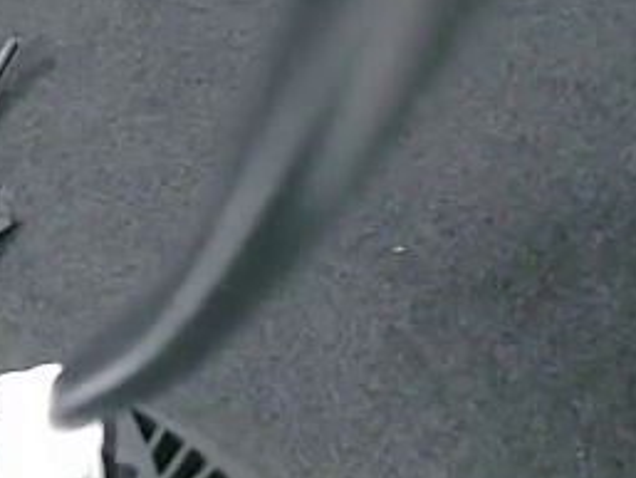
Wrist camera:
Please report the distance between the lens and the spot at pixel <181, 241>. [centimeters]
25.6
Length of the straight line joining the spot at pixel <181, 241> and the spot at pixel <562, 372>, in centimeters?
8.7
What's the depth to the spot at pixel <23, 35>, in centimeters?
30.3
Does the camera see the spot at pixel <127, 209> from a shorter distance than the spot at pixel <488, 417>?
no
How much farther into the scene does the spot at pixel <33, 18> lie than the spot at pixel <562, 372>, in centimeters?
8.4
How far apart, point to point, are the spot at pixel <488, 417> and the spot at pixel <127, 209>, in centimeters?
9.9
